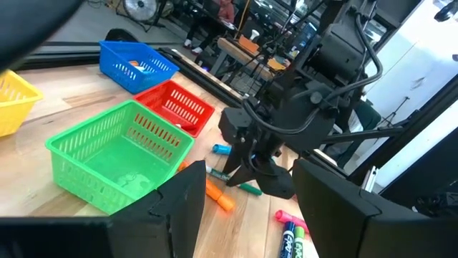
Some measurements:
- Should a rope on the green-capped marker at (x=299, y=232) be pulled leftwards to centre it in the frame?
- yes
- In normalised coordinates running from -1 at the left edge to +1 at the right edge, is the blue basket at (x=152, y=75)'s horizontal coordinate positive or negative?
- negative
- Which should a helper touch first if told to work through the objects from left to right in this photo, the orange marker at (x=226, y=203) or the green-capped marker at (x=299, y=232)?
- the orange marker
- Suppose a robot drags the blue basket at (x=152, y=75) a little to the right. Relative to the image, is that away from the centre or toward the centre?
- toward the centre
